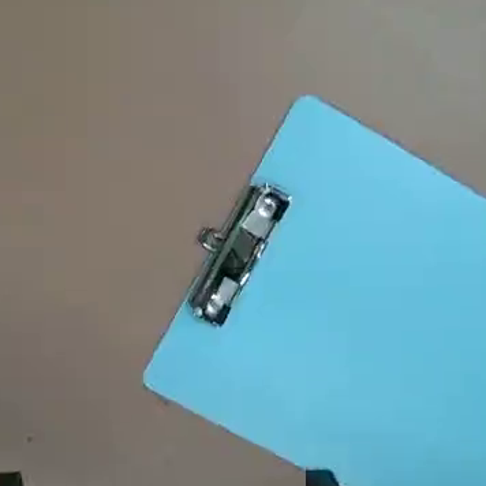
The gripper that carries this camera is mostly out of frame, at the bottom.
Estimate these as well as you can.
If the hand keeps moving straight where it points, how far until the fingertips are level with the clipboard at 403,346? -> Approx. 0.210 meters.
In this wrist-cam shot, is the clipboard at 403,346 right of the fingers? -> Yes.
